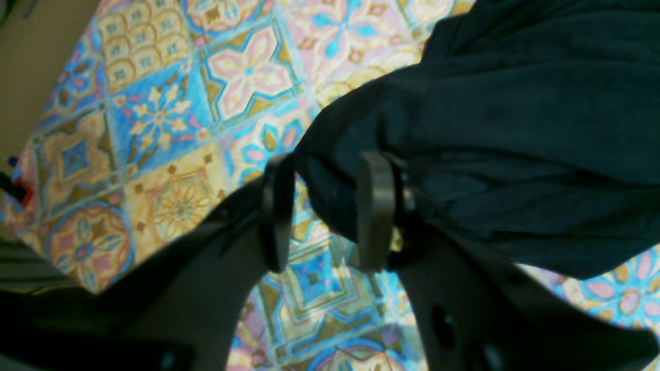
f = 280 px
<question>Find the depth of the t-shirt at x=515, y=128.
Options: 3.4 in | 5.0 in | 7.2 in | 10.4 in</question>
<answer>7.2 in</answer>
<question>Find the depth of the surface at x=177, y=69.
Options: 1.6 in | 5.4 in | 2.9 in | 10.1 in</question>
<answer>10.1 in</answer>
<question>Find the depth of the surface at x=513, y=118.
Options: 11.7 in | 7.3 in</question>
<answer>7.3 in</answer>
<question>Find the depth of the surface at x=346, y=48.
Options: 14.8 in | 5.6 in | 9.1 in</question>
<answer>9.1 in</answer>
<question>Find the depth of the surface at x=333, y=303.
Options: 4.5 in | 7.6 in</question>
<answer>7.6 in</answer>
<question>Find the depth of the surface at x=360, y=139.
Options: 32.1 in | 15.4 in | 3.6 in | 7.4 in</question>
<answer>7.4 in</answer>
